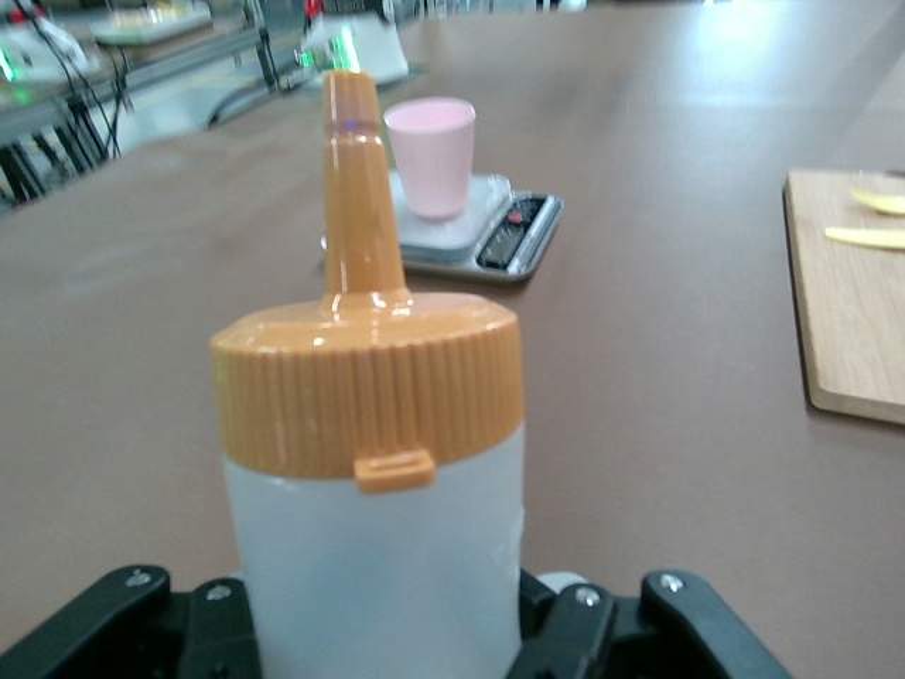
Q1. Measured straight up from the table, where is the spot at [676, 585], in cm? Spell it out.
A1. sixteen centimetres

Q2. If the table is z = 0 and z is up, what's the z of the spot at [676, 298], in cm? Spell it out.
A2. zero centimetres

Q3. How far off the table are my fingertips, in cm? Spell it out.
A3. twelve centimetres

